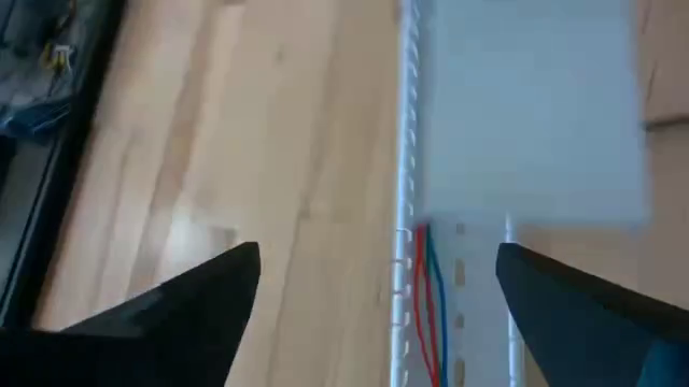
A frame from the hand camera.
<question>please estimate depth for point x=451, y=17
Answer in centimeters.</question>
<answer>23.7 centimeters from the camera.</answer>
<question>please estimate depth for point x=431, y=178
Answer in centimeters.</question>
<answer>22.0 centimeters from the camera.</answer>
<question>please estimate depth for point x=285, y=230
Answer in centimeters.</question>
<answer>24.7 centimeters from the camera.</answer>
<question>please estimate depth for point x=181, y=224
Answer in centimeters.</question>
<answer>28.1 centimeters from the camera.</answer>
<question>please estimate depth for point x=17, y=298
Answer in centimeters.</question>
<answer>31.2 centimeters from the camera.</answer>
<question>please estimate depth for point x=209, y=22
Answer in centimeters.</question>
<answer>31.8 centimeters from the camera.</answer>
